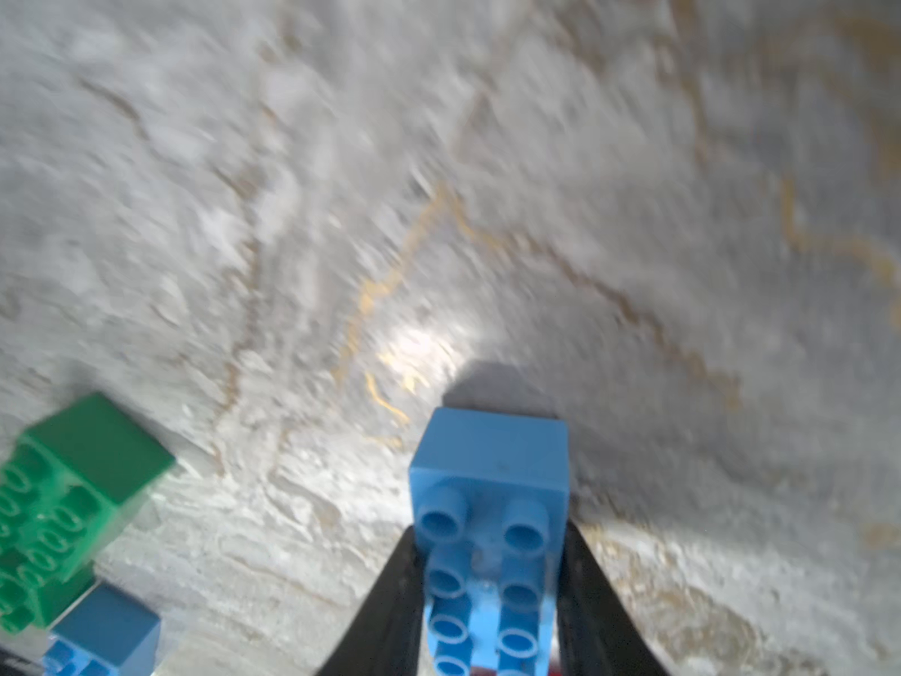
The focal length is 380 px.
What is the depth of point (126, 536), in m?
0.14
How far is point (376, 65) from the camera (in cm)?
6.9
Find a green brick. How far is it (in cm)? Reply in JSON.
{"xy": [84, 466], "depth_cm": 10.6}
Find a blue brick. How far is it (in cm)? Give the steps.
Location: (489, 470)
Opposite edges: (416, 541), (562, 541)
Size in the image = 562 − 416 = 146 px
Physical size ≈ 3.1 cm
Depth = focal length × physical size / size in the image = 380 × 3.1 / 146 = 8.1 cm
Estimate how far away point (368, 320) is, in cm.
8.9
